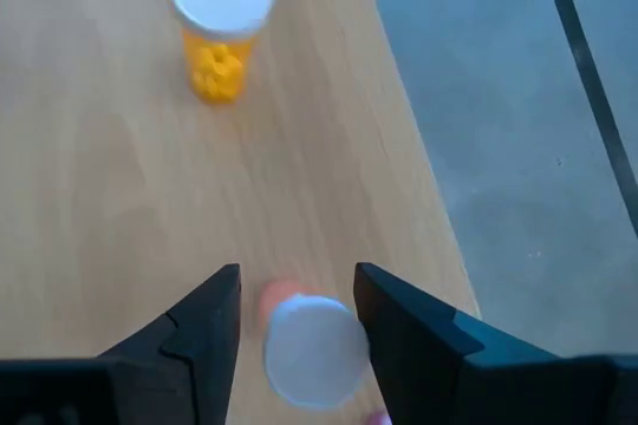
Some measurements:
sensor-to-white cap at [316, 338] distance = 9 cm
